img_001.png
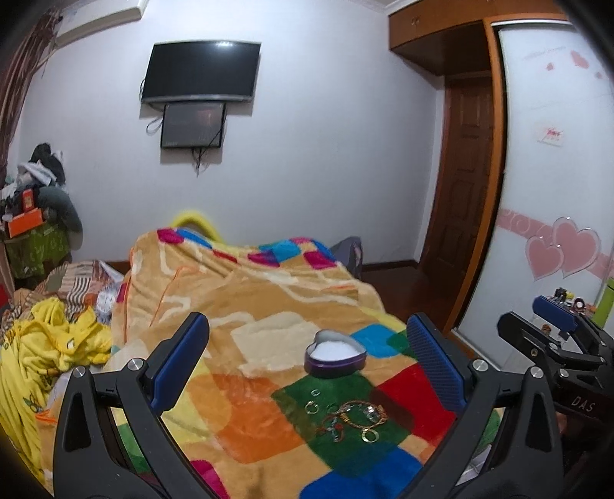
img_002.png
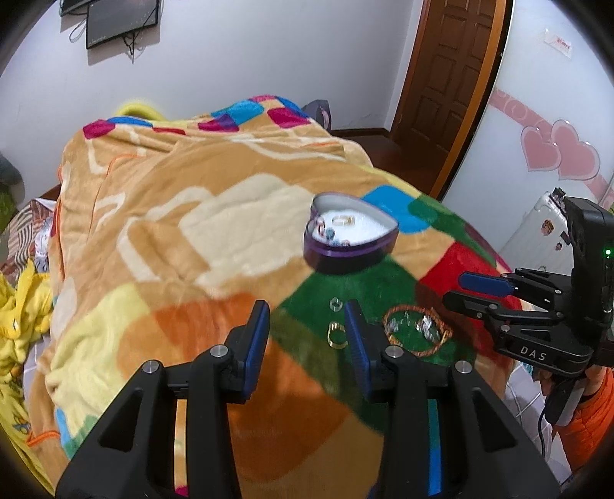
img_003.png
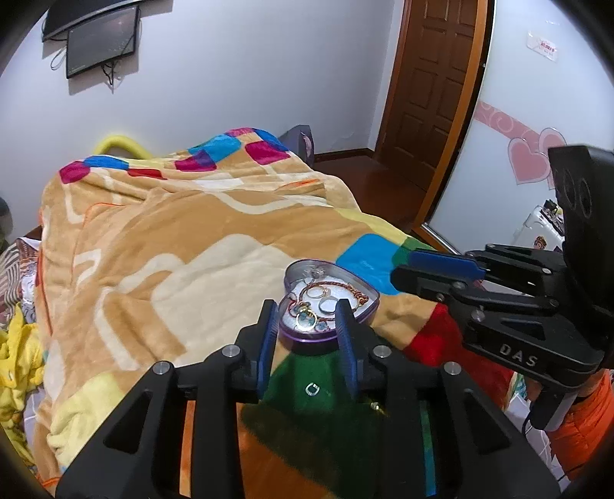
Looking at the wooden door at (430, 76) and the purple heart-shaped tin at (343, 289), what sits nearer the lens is the purple heart-shaped tin.
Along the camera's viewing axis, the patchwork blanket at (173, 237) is 0.27 m out.
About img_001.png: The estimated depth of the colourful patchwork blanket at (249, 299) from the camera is 0.49 m.
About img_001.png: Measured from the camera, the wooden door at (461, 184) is 1.68 m away.
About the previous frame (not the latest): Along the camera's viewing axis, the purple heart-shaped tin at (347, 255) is 0.21 m out.
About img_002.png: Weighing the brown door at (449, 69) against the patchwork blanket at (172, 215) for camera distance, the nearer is the patchwork blanket.
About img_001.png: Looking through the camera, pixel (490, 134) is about 1.30 m away.
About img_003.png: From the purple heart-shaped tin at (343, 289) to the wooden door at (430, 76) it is 1.91 m.
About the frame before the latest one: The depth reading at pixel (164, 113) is 0.98 m.
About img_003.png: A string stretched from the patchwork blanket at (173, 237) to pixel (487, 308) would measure 0.32 m.
